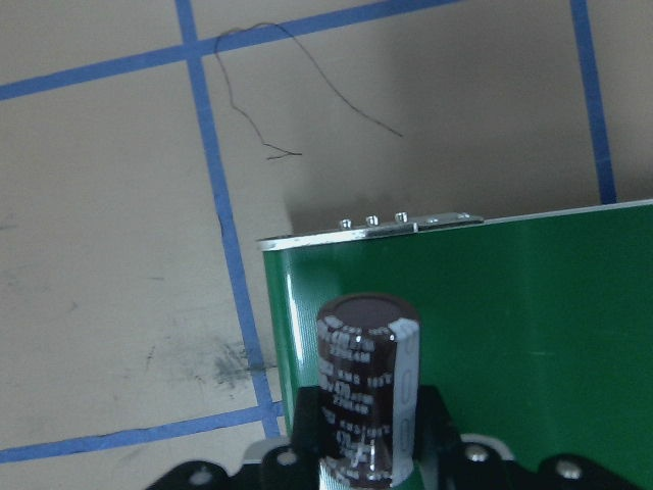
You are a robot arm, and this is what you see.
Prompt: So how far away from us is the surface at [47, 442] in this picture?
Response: 32.6cm.

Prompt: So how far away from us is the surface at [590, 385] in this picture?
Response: 24.3cm.

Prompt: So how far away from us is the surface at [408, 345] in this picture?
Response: 13.8cm.

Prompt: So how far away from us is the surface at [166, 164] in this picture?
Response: 30.9cm.

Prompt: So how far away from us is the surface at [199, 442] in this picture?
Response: 32.3cm.

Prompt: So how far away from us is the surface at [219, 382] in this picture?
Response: 31.9cm.

